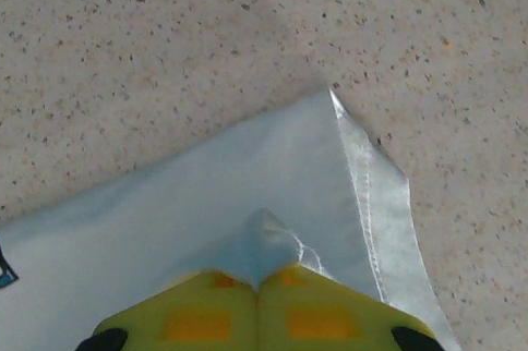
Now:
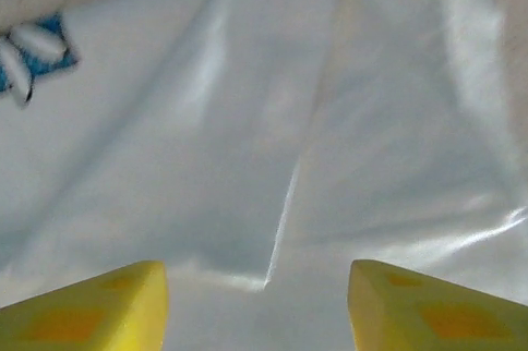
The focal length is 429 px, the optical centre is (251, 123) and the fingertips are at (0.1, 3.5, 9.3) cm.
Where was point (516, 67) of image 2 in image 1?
[430, 225]
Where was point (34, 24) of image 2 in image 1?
out of view
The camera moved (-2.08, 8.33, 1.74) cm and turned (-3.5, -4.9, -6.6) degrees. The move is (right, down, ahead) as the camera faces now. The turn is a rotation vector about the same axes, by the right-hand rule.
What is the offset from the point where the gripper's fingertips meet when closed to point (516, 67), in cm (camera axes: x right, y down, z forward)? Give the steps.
Match in image 1: (430, 225)
Lens distortion: small
With the camera's turn undone = (430, 225) rotated by (3.5, 4.9, 6.6) degrees = (460, 224)
Parallax in y = 224 - 67 = 157 px
Pixels from centre = 224 - 123 = 101 px
Depth = (focal length * move down - pixels from centre * move ahead) / parallax = (429 * 8.33 - 101 * 1.74) / 157 = (3573.57 - 175.74) / 157 = 3397.83 / 157 = 21.6 cm
Right of the camera ~ 13.5 cm
Down from the camera ~ -2.9 cm
From the fingertips = (right, down, depth) - fingertips = (13.5, -2.9, 21.6) - (0.1, 3.5, 9.3) = (13.4, -6.4, 12.3) cm
Between the fingers? no
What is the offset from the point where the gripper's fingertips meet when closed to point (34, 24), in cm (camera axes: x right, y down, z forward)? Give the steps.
Match in image 1: out of view, so can't triangulate
Depth ~ 21.9 cm
Right of the camera = (x - centre x) * depth / focal length = (34 - 251) * 21.9 / 429 = -11.1 cm
Down from the camera = (y - centre y) * depth / focal length = (24 - 123) * 21.9 / 429 = -5.1 cm
From the fingertips = (right, down, depth) - fingertips = (-11.1, -5.1, 21.9) - (0.1, 3.5, 9.3) = (-11.2, -8.6, 12.6) cm
Between the fingers? no
